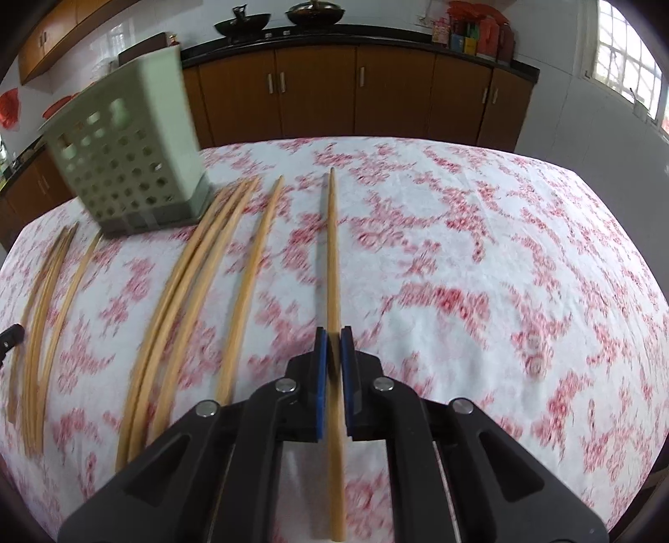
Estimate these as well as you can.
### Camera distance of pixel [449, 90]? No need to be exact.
Approximately 101 cm.

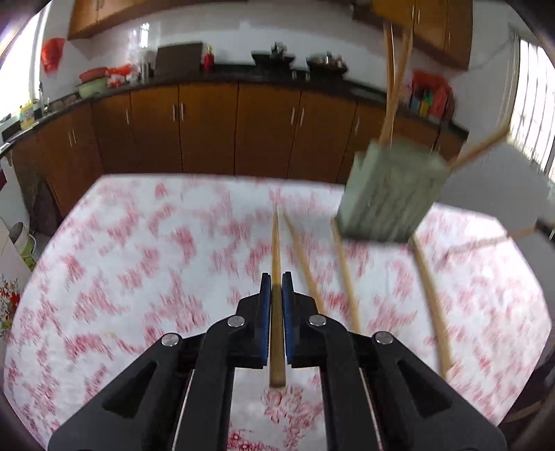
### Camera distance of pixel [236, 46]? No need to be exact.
Approximately 123 cm.

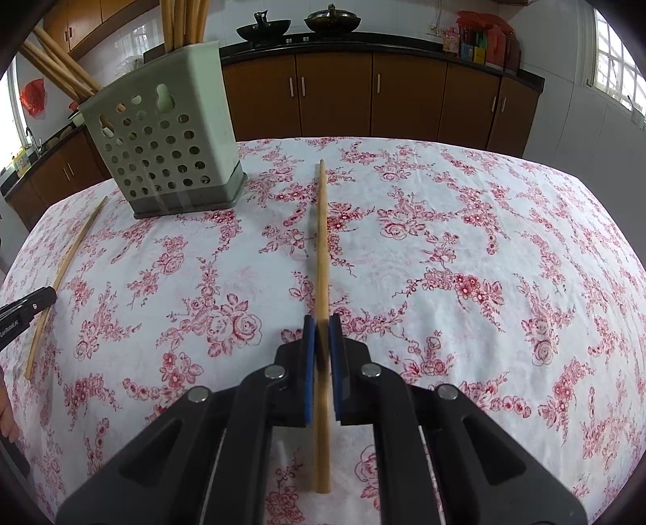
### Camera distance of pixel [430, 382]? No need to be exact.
Approximately 11 cm.

